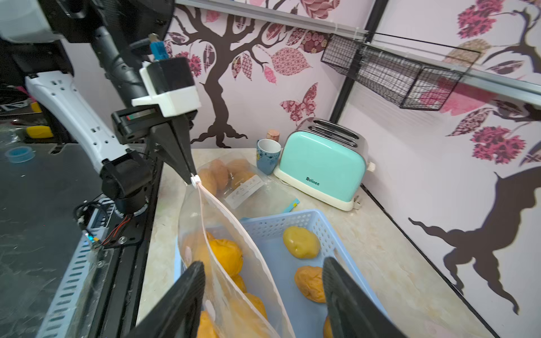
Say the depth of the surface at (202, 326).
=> 8 cm
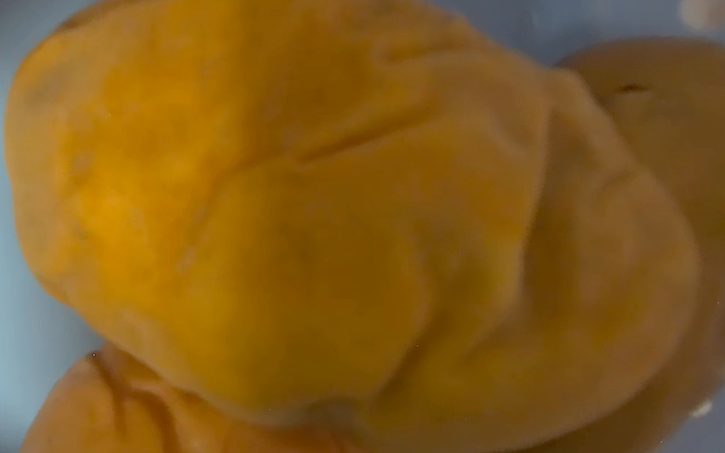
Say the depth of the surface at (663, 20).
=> 12 cm
